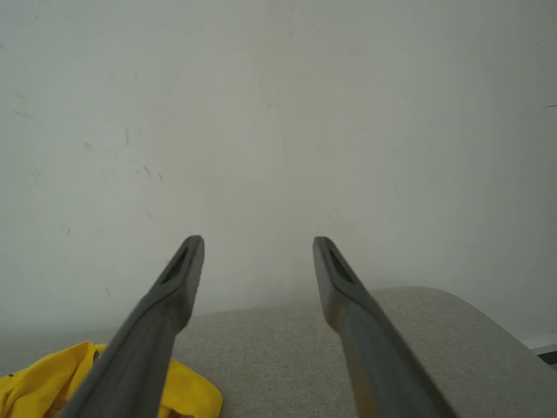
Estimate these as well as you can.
[INFO] pixel x=218, y=165 depth estimate (millimeters): 439
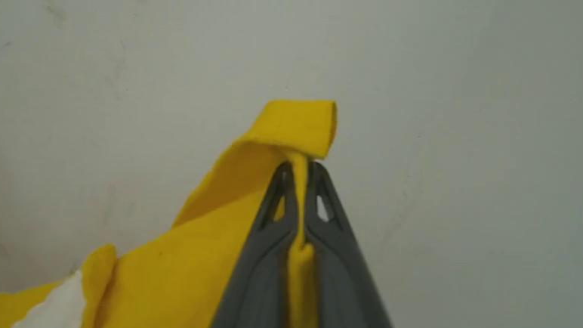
[INFO] pixel x=106, y=69 depth estimate (millimeters): 253
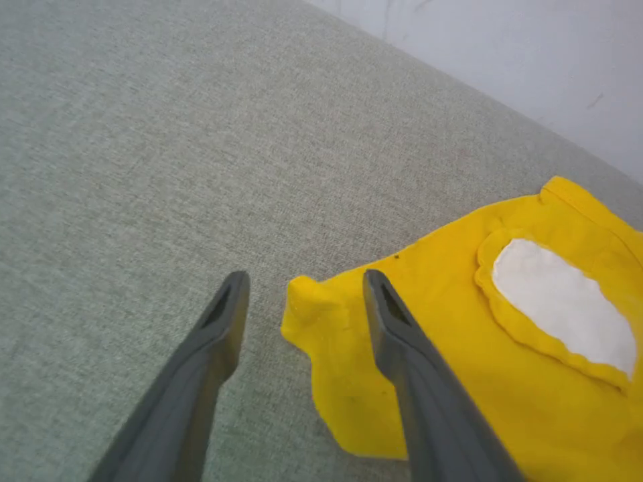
[INFO] pixel x=41, y=394 depth estimate (millimeters): 105
